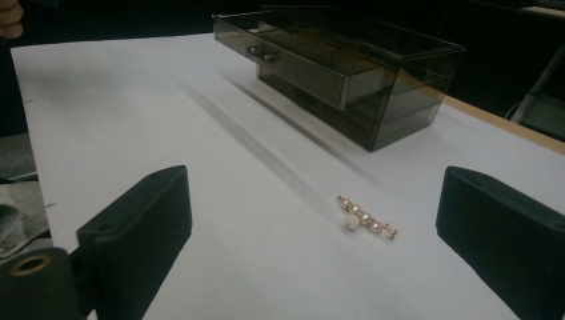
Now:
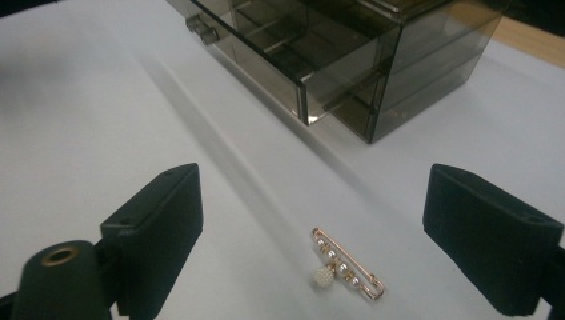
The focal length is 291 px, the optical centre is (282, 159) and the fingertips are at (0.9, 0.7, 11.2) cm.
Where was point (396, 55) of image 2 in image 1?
[395, 83]
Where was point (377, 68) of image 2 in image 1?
[382, 89]
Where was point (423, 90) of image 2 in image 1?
[406, 118]
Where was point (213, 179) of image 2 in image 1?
[253, 162]
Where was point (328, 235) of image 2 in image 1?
[349, 199]
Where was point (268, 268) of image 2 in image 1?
[306, 218]
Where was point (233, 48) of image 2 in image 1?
[286, 66]
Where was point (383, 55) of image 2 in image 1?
[386, 81]
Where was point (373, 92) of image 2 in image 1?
[378, 107]
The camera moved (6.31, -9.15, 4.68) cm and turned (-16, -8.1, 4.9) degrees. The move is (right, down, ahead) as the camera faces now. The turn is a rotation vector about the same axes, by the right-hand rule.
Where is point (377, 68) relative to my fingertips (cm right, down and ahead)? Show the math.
In image 1: (382, 89)
Lens distortion: small
Corrected for the turn = (382, 89) rotated by (16, 8.1, -4.9) degrees = (436, -27)
Disparity in y = -27 - 68 = -95 px
Pixels from centre = -27 - 159 = -186 px
Depth = (focal length * move down - pixels from centre * move ahead) / disparity = (291 * (-9.15) - (-186) * 4.68) / (-95) = (-2662.65 - (-870.48)) / (-95) = -1792.17 / (-95) = 18.9 cm
Right of the camera = (x - centre x) * depth / focal length = (377 - 282) * 18.9 / 291 = 6.2 cm
Down from the camera = (y - centre y) * depth / focal length = (68 - 159) * 18.9 / 291 = -5.9 cm
From the fingertips = (right, down, depth) - fingertips = (6.2, -5.9, 18.9) - (0.9, 0.7, 11.2) = (5.3, -6.6, 7.7) cm
If I closed now, would that point be between the fingertips? no
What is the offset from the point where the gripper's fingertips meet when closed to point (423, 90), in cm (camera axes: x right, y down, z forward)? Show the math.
In image 1: (406, 118)
Lens distortion: small
Corrected for the turn = (406, 118) rotated by (16, 8.1, -4.9) degrees = (465, 7)
Disparity in y = 7 - 90 = -83 px
Pixels from centre = 7 - 159 = -152 px
Depth = (focal length * move down - pixels from centre * move ahead) / disparity = (291 * (-9.15) - (-152) * 4.68) / (-83) = (-2662.65 - (-711.36)) / (-83) = -1951.29 / (-83) = 23.5 cm
Right of the camera: about 11.5 cm
Down from the camera: about -5.7 cm
From the fingertips = (right, down, depth) - fingertips = (11.5, -5.7, 23.5) - (0.9, 0.7, 11.2) = (10.6, -6.4, 12.3) cm
If I closed now, would that point be between the fingertips? no
